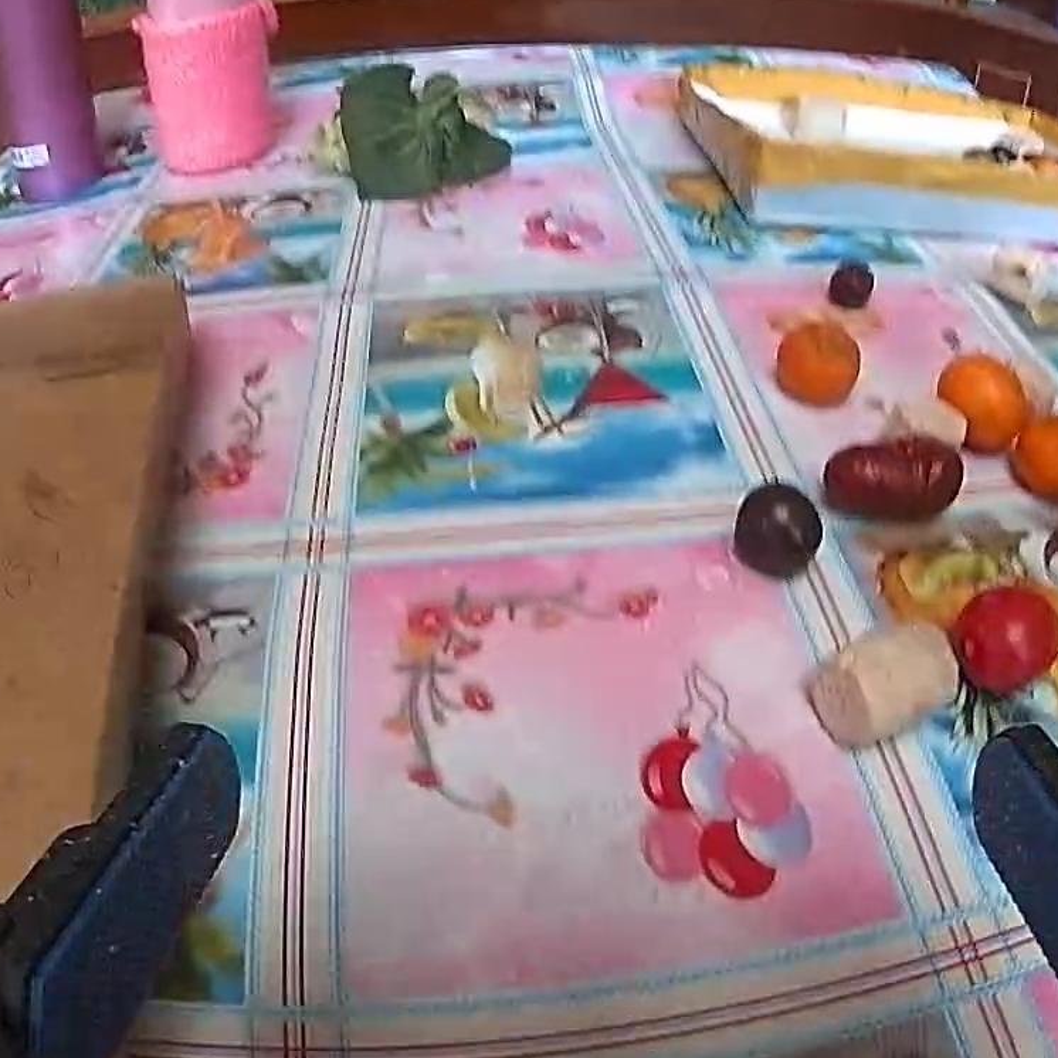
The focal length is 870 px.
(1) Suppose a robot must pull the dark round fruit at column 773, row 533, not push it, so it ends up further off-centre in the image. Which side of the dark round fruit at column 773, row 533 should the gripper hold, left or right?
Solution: right
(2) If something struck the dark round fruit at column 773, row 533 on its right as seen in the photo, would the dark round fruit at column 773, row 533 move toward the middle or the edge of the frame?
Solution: the middle
